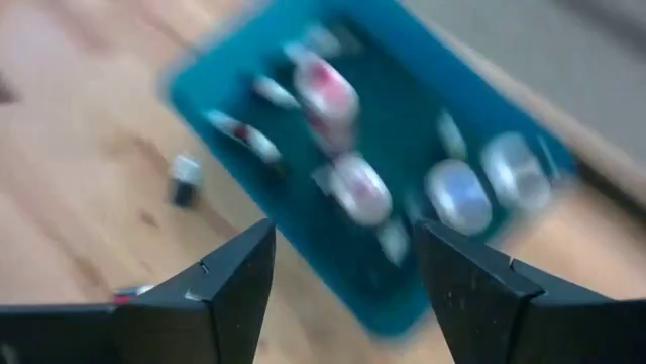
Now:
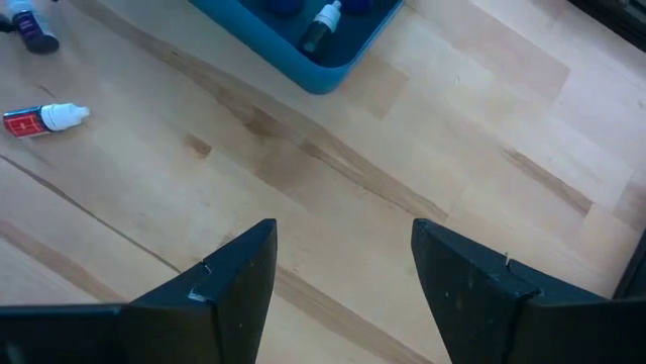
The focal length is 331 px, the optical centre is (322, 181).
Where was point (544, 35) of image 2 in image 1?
hidden
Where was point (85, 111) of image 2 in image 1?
hidden
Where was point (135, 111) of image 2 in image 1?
hidden
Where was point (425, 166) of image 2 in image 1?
out of view
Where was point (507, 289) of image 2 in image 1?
on the gripper
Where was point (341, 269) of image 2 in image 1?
out of view
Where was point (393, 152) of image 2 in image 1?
out of view
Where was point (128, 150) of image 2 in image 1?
hidden
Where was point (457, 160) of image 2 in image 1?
out of view
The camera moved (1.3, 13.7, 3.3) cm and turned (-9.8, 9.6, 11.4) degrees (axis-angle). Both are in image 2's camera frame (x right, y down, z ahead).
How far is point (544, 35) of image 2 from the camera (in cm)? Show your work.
In image 1: hidden, so can't triangulate
Depth: about 27.7 cm
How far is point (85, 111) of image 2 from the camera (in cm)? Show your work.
In image 1: hidden, so can't triangulate
Depth: about 22.9 cm
